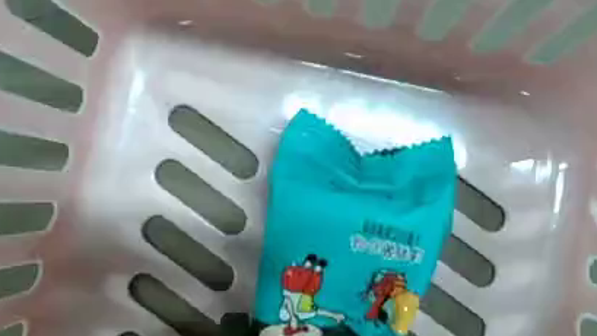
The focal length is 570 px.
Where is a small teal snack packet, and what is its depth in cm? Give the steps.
Location: (359, 224)
Opposite edges: (267, 219), (440, 252)
Size in pixels = sqrt((440 - 267)^2 + (252 - 219)^2) = 176 px
Actual size: about 5.0 cm
Distance = focal length * actual size / size in pixels = 570 * 5.0 / 176 = 16.2 cm
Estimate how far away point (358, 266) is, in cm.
15.6
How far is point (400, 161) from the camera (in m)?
0.171
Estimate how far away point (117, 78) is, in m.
0.176
